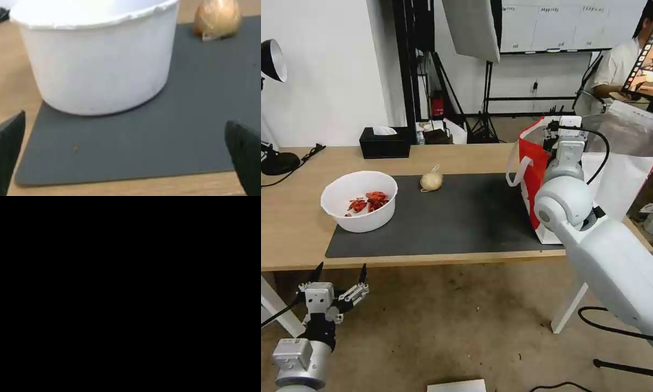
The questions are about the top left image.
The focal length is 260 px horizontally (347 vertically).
Q: Please tell me the depth of the pouch at 218,14 as seen from the camera.
A: The camera's distance to the pouch at 218,14 comes out to 48.0 cm.
Q: Need the closer of the spot at 156,0 and the spot at 52,134 to the camera.
A: Between the spot at 156,0 and the spot at 52,134, the one more in the foreground is the spot at 52,134.
Q: Estimate how far from the lens the spot at 182,187 is.
A: Relative to the camera, the spot at 182,187 sits at a depth of 24.4 cm.
Q: How far off is the spot at 182,187 from the pouch at 218,14?
A: The vector from the pouch at 218,14 to the spot at 182,187 has a length of 30.8 cm.
Q: Tell which is farther away: the spot at 233,170 or the spot at 73,134.
A: Checking the spot at 233,170 against the spot at 73,134, the farther from the camera turns out to be the spot at 73,134.
